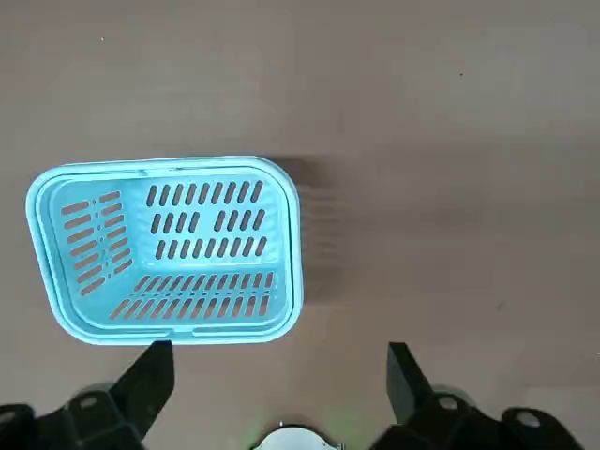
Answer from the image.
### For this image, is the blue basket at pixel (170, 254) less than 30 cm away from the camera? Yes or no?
No

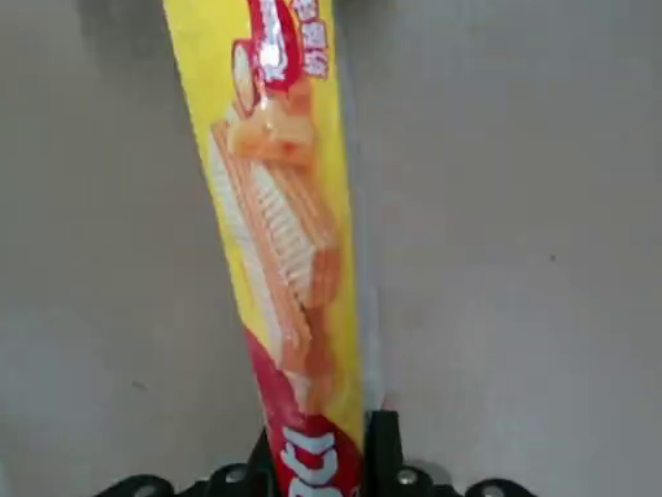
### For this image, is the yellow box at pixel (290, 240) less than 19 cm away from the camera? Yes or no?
Yes

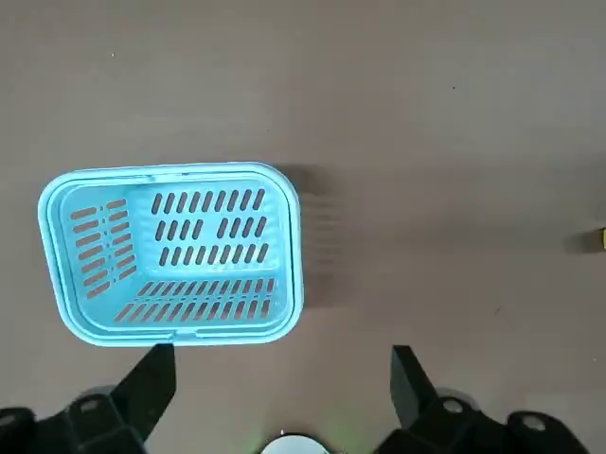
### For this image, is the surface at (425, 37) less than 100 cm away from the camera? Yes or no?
Yes

